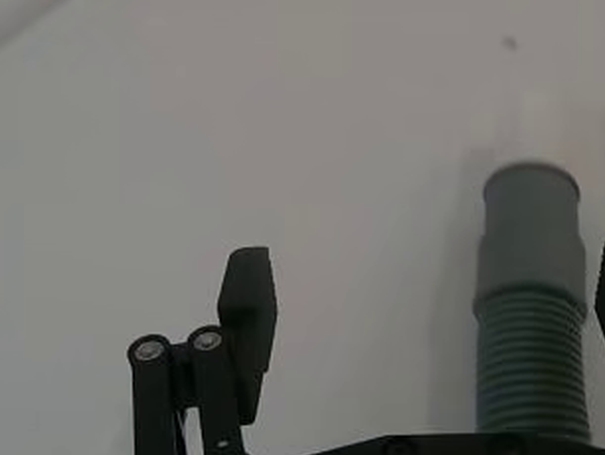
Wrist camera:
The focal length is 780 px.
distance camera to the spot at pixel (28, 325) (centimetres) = 20
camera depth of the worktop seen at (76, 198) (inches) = 9
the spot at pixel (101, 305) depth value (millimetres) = 198
